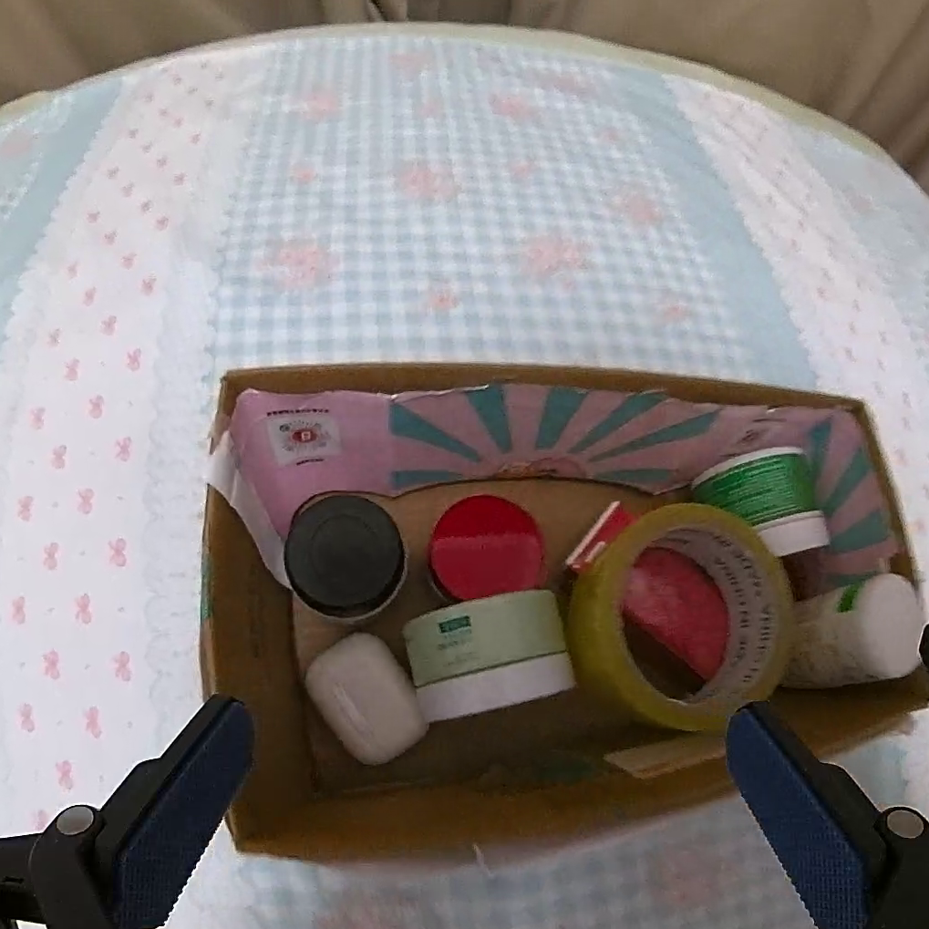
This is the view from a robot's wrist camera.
Question: Does the width of the black-lidded jar at column 343, row 542 exceed 12 cm? Answer yes or no.
Answer: No

Question: In the displayed image, does the small white case at column 357, row 686 lie down or up relative to the black-lidded jar at column 343, row 542?
Answer: Down

Question: From the camera's view, compared with the white-lidded jar at column 859, row 633, is the small white case at column 357, row 686 right or left?
Answer: Left

